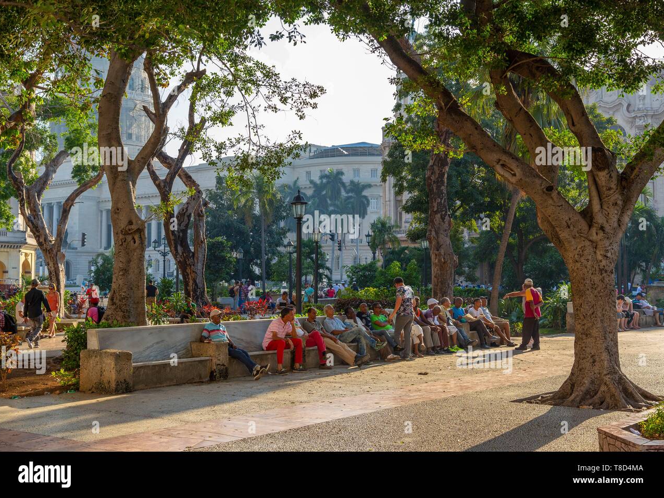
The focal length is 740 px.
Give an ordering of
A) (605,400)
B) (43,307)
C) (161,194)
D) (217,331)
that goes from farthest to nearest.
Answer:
1. (43,307)
2. (161,194)
3. (217,331)
4. (605,400)

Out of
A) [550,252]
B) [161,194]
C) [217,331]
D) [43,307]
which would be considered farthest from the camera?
[550,252]

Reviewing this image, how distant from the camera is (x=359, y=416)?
8571mm

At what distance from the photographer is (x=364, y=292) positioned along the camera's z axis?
80.1 ft

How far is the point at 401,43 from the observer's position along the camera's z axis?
1838 cm

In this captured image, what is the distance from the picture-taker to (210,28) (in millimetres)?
10552

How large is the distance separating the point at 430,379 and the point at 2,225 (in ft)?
86.2

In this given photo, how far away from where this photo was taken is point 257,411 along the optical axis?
29.7 feet

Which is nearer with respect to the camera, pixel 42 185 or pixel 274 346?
pixel 274 346

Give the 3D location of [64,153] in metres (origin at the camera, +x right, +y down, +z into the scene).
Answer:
(-9.61, -3.41, 26.59)

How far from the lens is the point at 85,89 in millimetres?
16834

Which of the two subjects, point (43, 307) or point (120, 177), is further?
point (43, 307)

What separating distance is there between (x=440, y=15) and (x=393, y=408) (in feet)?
18.3

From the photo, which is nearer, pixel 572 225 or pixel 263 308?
pixel 572 225

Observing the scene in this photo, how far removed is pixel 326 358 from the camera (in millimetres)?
14140

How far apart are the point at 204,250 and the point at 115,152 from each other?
8149 millimetres

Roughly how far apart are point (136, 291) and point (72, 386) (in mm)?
2240

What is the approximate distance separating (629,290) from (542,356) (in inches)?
1348

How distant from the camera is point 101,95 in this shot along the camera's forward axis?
42.9 ft

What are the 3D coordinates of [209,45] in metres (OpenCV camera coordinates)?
(-1.87, -3.12, 11.34)

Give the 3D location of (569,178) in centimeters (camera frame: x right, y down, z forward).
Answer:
(1185, -351, 3690)

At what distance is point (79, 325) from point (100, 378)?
1912mm

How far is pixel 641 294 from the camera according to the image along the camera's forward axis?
104 ft
